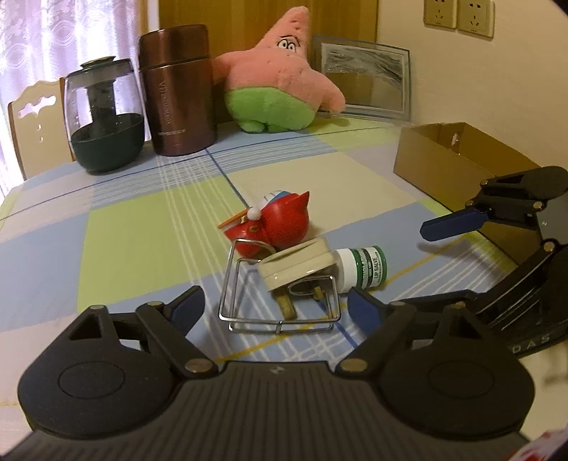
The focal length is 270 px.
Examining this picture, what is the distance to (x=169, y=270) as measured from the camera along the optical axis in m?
0.196

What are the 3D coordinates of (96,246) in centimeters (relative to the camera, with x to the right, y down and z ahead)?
(-17.3, 2.1, 21.1)

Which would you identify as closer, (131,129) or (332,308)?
(332,308)

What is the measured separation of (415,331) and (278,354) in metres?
0.089

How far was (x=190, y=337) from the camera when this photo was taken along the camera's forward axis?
152 millimetres

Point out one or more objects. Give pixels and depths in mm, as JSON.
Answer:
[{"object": "open brown cardboard box", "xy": [458, 160], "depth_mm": 225}, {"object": "cream rectangular plug adapter", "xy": [296, 264], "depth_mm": 157}]

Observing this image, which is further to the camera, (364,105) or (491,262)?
(364,105)

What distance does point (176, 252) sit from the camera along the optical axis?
0.695 feet

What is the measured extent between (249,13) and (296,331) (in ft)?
1.638

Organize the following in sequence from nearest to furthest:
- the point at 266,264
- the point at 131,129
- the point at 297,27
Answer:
the point at 266,264 → the point at 131,129 → the point at 297,27

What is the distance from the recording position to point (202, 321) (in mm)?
162

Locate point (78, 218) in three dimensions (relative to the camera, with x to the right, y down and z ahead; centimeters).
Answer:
(-22.7, -0.8, 24.4)

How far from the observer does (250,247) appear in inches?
7.64

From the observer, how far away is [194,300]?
0.401 ft

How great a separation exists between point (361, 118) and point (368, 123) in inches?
1.04

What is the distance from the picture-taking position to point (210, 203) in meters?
0.269

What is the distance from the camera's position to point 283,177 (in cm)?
31.0

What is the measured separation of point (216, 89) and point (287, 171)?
8.39 inches
